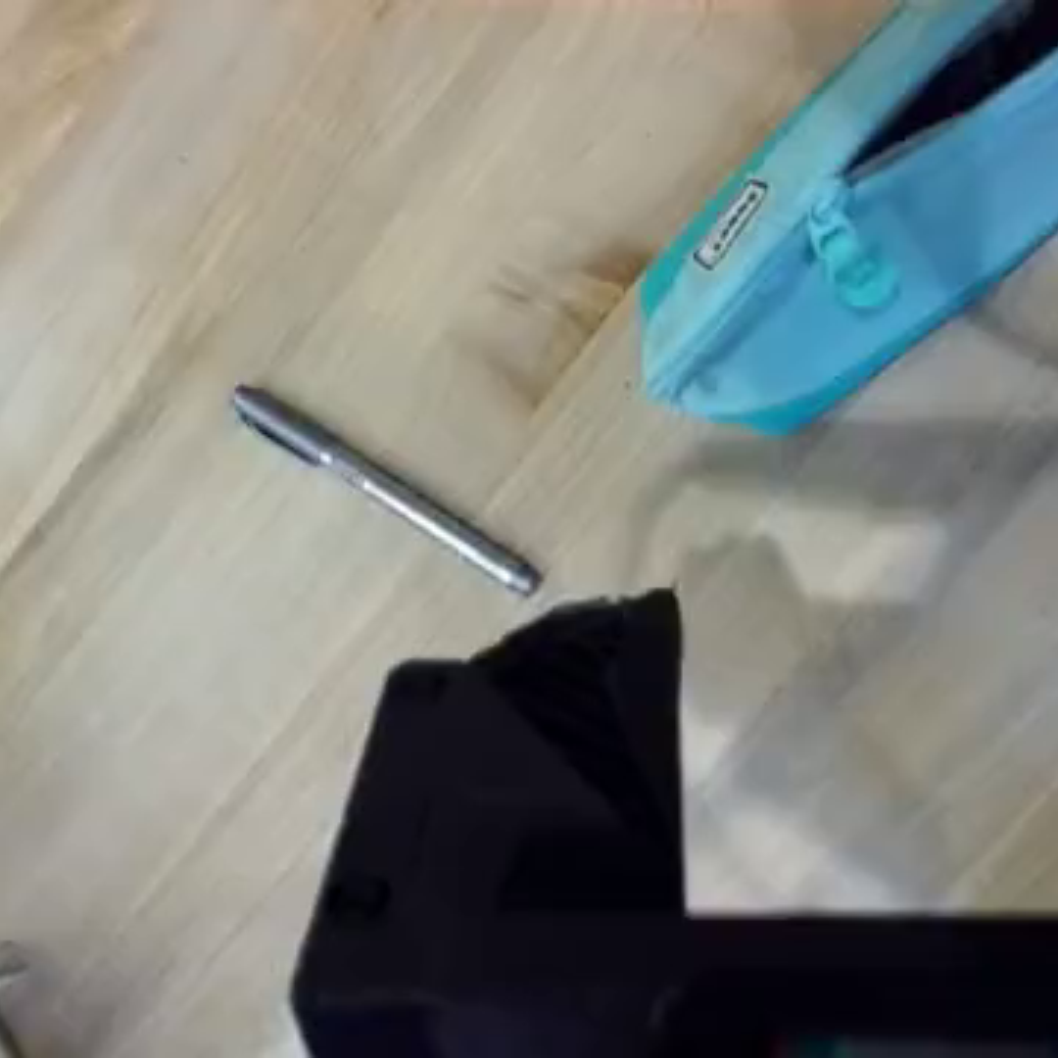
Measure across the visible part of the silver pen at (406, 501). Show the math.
Real span ≈ 14.3 cm
Opposite edges: (232, 393), (539, 584)
Span in pixels = √((539 − 232)² + (584 − 393)²) = 362 px
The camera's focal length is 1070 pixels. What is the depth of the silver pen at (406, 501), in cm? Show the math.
Depth = focal length × real span / span in pixels = 1070 × 14.3 / 362 = 42.3 cm
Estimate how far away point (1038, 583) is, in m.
0.374
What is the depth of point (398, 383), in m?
0.414
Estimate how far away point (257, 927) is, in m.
0.430
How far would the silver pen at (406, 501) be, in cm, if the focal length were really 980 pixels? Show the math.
Depth = focal length × real span / span in pixels = 980 × 14.3 / 362 = 38.7 cm
